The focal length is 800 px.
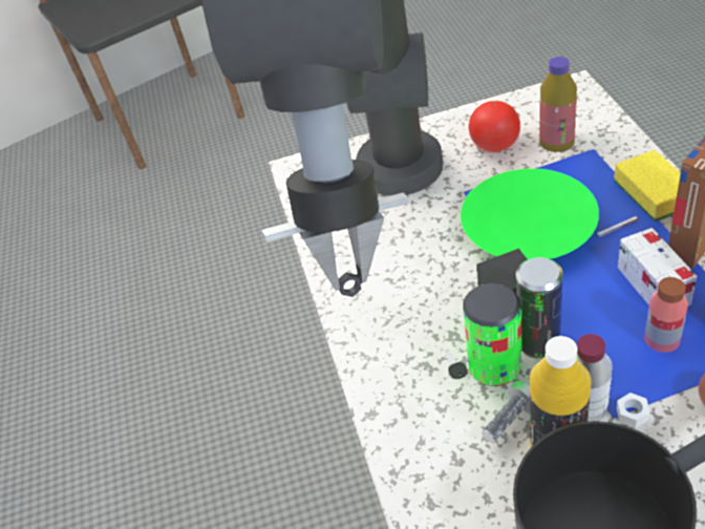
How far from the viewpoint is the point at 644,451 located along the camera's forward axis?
80.6cm

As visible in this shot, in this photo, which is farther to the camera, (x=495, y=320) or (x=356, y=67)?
(x=495, y=320)

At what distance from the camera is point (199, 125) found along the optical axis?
280.5 cm

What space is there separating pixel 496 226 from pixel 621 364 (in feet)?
0.952

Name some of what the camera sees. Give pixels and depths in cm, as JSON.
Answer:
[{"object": "nut", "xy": [637, 404], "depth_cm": 91.3}, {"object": "can", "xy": [539, 304], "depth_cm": 91.6}, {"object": "sponge", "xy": [649, 183], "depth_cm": 112.8}]

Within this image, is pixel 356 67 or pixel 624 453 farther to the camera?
pixel 624 453

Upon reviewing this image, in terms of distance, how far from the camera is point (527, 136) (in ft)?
4.276

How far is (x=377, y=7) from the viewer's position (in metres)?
0.616

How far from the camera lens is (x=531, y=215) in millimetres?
1164

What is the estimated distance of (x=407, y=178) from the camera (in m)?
1.225

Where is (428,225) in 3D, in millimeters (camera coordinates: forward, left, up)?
(1195, -114, 59)

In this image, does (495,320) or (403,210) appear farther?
(403,210)

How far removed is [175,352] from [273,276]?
1.095 ft

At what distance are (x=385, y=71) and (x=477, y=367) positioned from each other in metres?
0.436

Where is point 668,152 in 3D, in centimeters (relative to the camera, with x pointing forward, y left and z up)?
(232.3, -93.1, 32.9)

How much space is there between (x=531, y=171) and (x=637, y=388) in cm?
39.8

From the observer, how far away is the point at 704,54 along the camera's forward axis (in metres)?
2.637

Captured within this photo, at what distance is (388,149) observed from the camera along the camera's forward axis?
4.004 feet
